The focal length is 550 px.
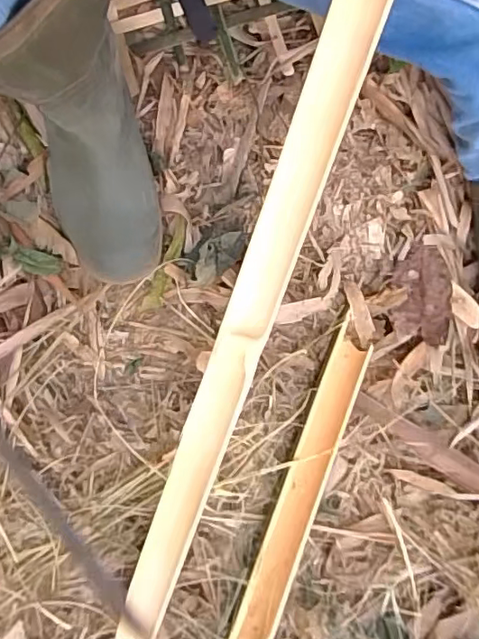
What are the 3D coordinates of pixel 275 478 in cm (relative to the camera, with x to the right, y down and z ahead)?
(3.5, 16.1, 61.1)

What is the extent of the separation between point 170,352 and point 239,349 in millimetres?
153

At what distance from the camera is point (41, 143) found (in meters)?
0.525

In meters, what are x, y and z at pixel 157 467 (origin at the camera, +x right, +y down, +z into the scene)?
(-0.084, 0.144, 0.575)

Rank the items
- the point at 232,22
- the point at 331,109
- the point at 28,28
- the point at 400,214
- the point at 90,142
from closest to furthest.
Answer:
the point at 28,28
the point at 331,109
the point at 90,142
the point at 232,22
the point at 400,214

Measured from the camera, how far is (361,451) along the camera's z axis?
623 mm

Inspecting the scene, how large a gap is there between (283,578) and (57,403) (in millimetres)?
290

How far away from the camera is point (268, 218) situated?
418mm

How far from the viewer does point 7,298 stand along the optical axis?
21.49 inches

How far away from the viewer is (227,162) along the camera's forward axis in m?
0.533

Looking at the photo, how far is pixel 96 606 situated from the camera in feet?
1.931

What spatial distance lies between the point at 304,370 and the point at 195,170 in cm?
24.3

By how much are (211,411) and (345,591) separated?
0.936 feet

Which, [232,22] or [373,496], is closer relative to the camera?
[232,22]

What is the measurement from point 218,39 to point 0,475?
1.608 feet

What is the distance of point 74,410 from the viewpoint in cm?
57.7

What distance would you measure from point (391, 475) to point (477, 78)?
40.5 cm

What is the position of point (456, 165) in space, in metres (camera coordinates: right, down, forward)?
(0.224, -0.162, 0.577)

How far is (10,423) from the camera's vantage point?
21.60 inches

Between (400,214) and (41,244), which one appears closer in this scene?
(41,244)

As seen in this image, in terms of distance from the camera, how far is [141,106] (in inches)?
20.48

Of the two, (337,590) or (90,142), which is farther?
(337,590)

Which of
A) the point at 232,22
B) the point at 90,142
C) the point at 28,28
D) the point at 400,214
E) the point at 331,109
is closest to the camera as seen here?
the point at 28,28
